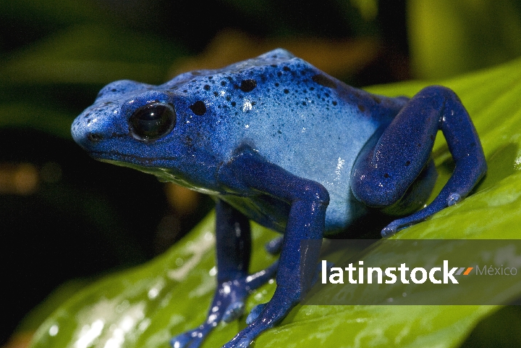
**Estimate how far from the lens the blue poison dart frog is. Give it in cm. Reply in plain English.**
I'd say 9.5 centimeters.

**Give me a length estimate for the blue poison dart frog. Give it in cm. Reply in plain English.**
4.4 centimeters.

